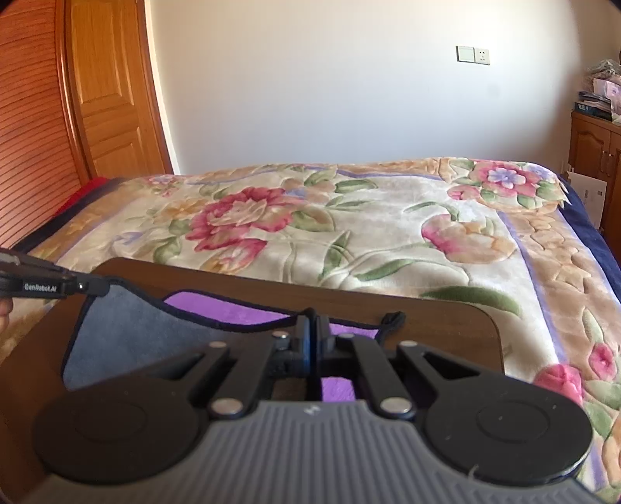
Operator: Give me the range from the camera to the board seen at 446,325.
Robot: 0.27 metres
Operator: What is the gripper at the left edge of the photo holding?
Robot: Grey fabric with black edging
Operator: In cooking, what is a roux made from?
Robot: Flour and fat
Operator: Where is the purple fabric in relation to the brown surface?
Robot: The purple fabric is lying on the brown surface.
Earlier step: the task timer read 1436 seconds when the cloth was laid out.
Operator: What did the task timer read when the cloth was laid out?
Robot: The task timer read 1436 seconds.
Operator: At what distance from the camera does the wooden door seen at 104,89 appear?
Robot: 1.13 metres
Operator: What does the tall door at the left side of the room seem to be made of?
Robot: Wood
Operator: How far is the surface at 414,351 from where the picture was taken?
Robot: 0.08 metres
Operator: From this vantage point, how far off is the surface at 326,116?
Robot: 1.37 metres
